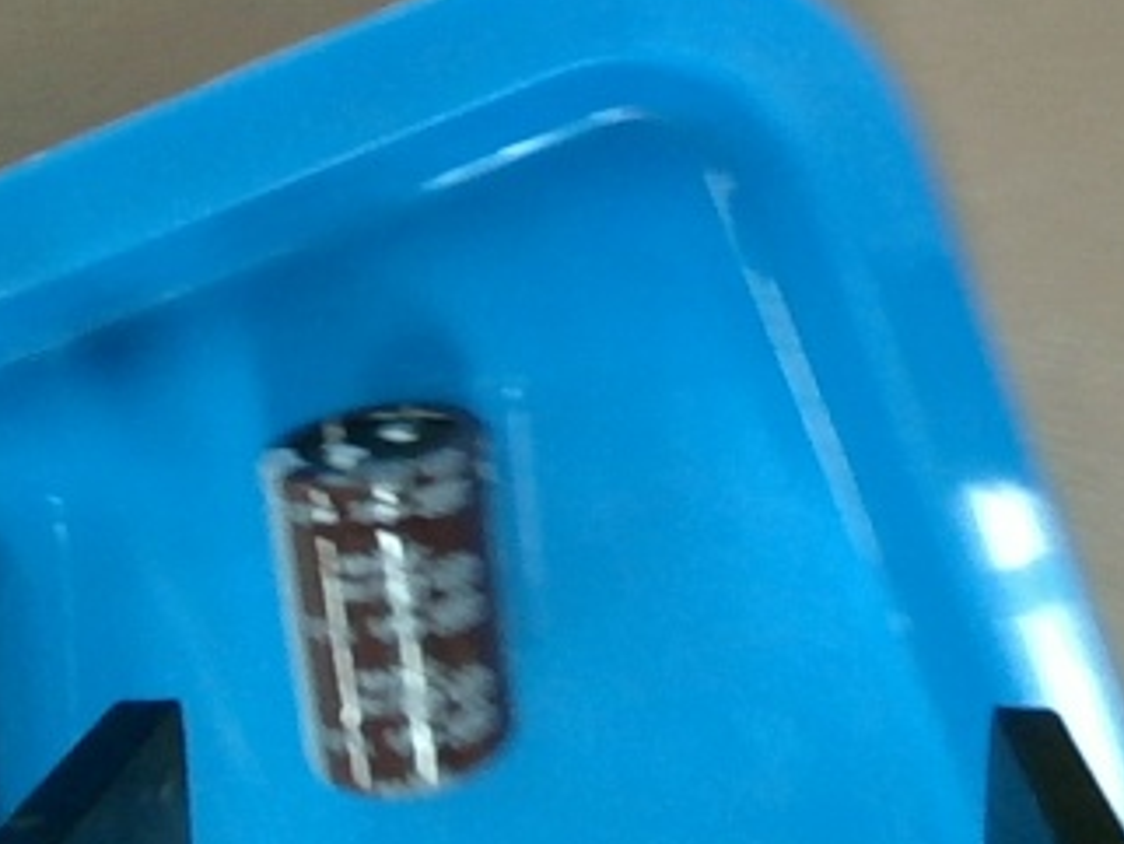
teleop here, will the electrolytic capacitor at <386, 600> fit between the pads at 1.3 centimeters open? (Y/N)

N

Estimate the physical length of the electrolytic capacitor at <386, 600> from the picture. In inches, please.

2.0

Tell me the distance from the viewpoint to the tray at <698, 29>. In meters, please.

0.153

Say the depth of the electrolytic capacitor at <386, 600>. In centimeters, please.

17.3

